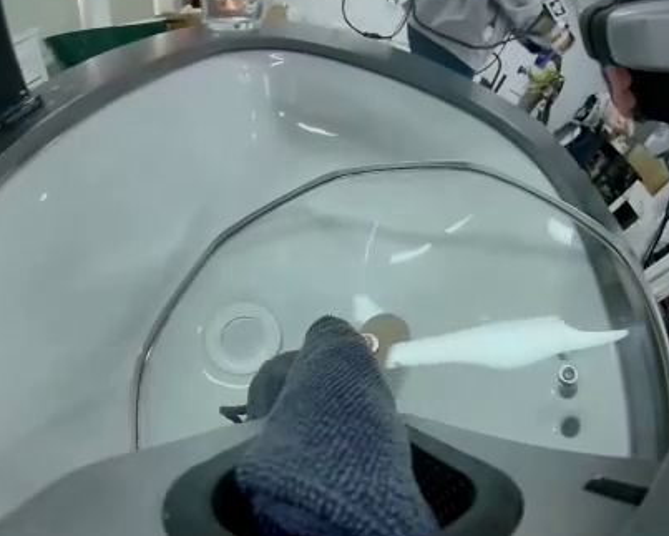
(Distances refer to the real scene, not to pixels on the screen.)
How far apart, point to point, are the spot at pixel <228, 229> and the spot at pixel <306, 73>? Roughly 165 mm
So how far is the spot at pixel <253, 90> from the spot at pixel <309, 98>? Roughly 54 mm
What's the as-the-crow-flies distance from the spot at pixel <229, 226> to the spot at pixel <357, 148>? Roughly 146 mm
Given the spot at pixel <357, 148> and the spot at pixel <228, 229>, return the one closer to the camera. The spot at pixel <228, 229>
Guess how far the spot at pixel <238, 261> is from the lens. Roughly 194 mm
From the camera, how far is the spot at pixel <229, 226>? Roughly 201 mm
